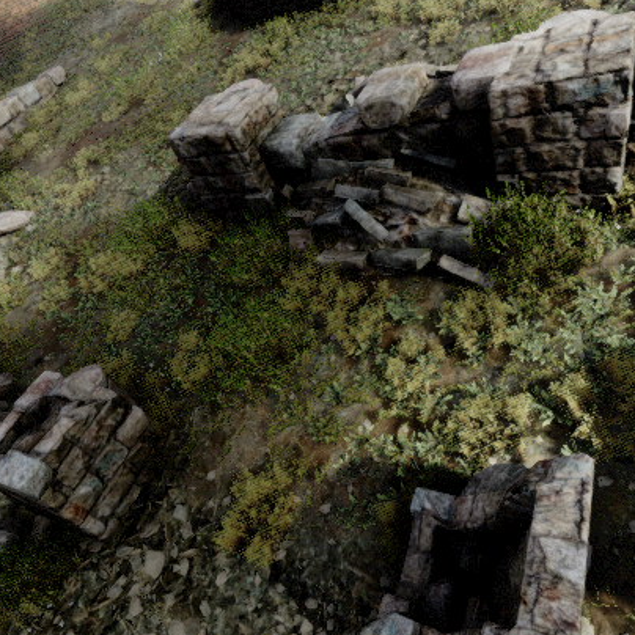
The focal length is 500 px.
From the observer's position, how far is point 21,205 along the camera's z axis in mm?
11543

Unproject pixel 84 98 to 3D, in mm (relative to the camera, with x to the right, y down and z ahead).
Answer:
(-6351, -5938, 13842)

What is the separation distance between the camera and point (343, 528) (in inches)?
191

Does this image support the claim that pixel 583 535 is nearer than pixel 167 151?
Yes

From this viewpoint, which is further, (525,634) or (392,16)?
(392,16)

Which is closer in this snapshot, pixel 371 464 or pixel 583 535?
pixel 583 535

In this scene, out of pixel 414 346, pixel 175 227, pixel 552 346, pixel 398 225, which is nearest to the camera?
pixel 552 346

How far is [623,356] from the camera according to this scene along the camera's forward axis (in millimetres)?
4762

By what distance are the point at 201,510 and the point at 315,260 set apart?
345 centimetres

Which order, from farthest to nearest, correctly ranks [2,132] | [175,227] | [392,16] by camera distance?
[2,132] > [392,16] > [175,227]

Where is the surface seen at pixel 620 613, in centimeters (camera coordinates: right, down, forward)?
(231, 227, 379)

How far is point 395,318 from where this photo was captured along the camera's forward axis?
19.4 ft

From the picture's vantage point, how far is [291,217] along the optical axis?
7.40m

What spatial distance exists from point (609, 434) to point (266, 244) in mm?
4709

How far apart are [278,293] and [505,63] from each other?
3.81m

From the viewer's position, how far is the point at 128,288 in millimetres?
8218

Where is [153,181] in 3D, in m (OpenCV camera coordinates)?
(-3.29, -2.70, 10.14)

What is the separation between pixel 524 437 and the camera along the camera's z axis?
464 cm

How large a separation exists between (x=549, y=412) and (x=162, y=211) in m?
6.90

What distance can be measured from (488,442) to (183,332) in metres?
4.54

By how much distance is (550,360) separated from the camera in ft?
16.5

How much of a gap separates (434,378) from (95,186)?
9.00 metres

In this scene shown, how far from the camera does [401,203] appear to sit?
254 inches
